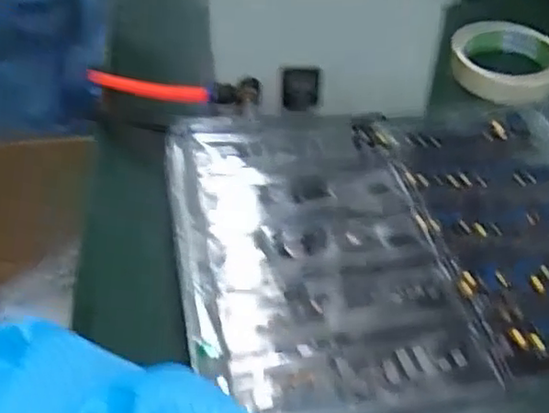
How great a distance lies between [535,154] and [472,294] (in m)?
0.139

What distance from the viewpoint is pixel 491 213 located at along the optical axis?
379 millimetres

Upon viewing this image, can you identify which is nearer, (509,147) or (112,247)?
(509,147)

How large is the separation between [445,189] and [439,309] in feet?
0.330

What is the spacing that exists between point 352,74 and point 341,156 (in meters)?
0.145

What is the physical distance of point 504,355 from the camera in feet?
1.000

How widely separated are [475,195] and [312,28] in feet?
0.580

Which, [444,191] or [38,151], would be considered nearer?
[444,191]

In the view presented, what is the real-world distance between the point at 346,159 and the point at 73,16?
0.360 meters

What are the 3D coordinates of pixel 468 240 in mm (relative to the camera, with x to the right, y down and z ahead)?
(112, 20, 366)

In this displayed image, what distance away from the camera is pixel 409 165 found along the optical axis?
0.407 metres

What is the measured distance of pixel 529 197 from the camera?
38.9cm

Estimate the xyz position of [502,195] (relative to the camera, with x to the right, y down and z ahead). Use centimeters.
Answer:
(14.2, -0.7, 39.3)

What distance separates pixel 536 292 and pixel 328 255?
0.373ft

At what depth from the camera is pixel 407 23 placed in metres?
0.469

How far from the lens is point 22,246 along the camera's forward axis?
76.2 centimetres

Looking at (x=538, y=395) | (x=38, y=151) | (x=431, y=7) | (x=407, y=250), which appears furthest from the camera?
(x=38, y=151)

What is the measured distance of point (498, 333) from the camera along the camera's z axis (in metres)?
0.316

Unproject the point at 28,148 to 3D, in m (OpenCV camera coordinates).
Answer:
(-0.265, -0.062, 0.720)

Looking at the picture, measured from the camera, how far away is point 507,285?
0.341 m

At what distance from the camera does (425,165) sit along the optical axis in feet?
1.342

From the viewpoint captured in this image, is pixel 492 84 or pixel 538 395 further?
pixel 492 84

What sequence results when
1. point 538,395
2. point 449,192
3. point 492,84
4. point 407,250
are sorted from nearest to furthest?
point 538,395 < point 407,250 < point 449,192 < point 492,84
